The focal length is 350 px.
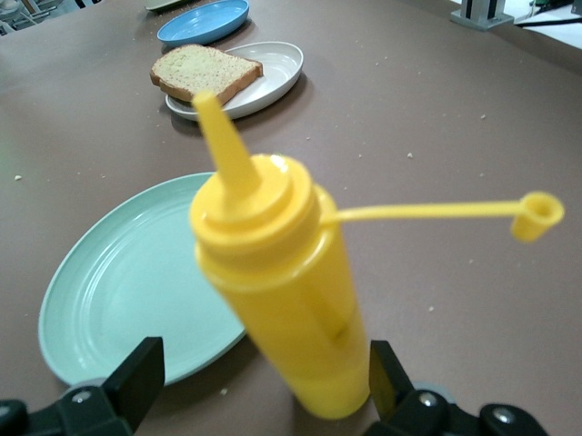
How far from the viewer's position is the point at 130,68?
2.275 feet

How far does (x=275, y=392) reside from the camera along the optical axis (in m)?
0.208

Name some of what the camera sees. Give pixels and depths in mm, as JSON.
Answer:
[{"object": "yellow squeeze bottle", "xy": [282, 299], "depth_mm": 99}]

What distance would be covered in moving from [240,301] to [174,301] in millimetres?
185

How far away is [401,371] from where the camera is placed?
121mm

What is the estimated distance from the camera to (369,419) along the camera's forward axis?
188mm

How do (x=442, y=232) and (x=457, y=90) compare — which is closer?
(x=442, y=232)

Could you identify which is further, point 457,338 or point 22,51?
point 22,51

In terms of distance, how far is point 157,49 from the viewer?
736mm

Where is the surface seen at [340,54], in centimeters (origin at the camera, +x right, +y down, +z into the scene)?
(6.9, -23.9, 50.8)

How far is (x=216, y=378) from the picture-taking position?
0.223 meters

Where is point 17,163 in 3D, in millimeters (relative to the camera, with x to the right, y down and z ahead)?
(-408, -82, 516)

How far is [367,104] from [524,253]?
0.238 m

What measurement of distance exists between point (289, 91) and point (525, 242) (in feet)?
1.110

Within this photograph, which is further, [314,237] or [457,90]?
[457,90]

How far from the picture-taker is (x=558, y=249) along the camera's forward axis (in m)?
0.228

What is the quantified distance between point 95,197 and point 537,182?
438mm

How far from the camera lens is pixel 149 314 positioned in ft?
0.859
